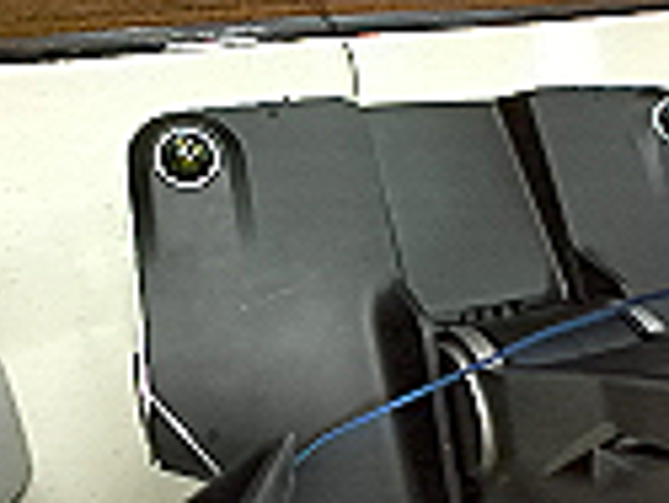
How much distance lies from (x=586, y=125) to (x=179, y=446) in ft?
1.710

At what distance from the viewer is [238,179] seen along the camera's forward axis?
1.444 ft

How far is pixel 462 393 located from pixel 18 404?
57.0 cm

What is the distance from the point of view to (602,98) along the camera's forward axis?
0.544 meters

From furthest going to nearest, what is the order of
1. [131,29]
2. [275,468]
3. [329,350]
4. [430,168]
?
1. [131,29]
2. [430,168]
3. [329,350]
4. [275,468]

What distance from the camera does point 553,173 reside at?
0.504 m

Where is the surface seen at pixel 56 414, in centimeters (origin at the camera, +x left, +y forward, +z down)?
(34.0, 61.7, 20.1)

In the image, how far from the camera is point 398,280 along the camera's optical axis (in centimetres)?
43.5

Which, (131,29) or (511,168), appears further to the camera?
(131,29)

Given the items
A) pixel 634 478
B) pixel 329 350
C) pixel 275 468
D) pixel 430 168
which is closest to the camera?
pixel 275 468

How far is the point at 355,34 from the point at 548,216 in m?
0.502

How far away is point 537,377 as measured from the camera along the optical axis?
1.001ft

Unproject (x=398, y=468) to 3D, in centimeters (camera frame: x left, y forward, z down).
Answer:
(-5.2, 38.9, 17.5)

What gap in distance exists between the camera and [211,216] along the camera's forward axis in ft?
1.408

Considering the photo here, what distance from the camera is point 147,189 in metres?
0.424

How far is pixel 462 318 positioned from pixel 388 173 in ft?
0.536

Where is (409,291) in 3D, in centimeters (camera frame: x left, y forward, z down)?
(-6.7, 43.2, 3.6)

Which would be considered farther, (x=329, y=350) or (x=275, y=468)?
(x=329, y=350)

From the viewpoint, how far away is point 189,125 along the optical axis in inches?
17.17

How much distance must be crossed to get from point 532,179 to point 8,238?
598mm

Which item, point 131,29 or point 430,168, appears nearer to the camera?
point 430,168

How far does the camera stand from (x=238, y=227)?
432mm

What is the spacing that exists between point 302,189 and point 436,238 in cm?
14.4
